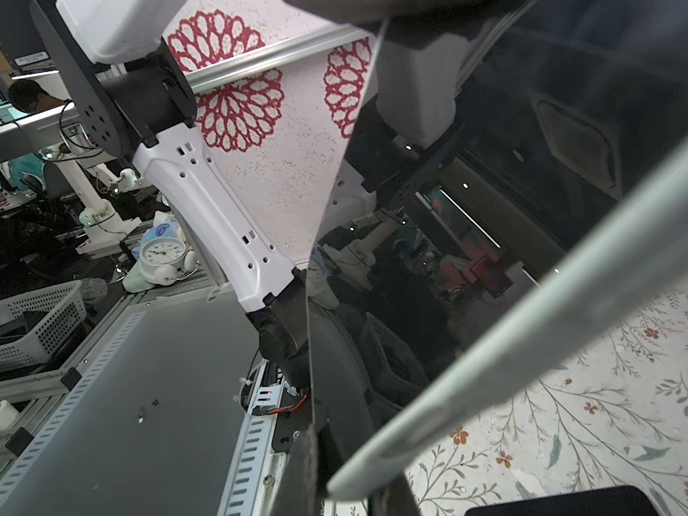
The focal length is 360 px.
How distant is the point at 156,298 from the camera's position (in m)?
0.816

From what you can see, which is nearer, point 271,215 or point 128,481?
point 128,481

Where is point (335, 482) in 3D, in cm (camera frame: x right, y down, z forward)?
(-0.2, 4.6, 7.8)

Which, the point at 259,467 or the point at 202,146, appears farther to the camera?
the point at 259,467

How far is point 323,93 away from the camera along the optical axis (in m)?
0.603

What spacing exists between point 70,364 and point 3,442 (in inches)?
7.11

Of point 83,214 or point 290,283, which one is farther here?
point 83,214

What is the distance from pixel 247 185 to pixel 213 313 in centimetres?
24.4

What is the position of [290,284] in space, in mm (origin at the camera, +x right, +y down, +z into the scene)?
(-61, 28, 410)

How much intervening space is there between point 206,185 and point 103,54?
0.129 m

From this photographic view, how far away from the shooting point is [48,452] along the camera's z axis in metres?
0.525

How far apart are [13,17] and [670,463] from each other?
107.5 cm

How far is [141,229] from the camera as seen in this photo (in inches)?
46.55

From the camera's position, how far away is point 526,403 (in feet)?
1.254

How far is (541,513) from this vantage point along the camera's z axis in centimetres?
29.6

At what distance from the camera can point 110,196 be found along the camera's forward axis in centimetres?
115.6

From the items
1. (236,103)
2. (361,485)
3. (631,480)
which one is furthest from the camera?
(236,103)

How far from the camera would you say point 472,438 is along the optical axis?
1.212ft

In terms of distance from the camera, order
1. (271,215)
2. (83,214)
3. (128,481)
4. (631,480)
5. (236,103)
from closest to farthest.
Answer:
1. (631,480)
2. (128,481)
3. (236,103)
4. (271,215)
5. (83,214)

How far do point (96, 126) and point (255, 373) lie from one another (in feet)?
1.168

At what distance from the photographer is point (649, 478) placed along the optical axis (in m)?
0.301

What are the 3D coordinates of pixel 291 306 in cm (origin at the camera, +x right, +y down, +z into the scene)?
(-5.9, 5.1, 40.2)

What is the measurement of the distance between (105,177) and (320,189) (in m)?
0.791
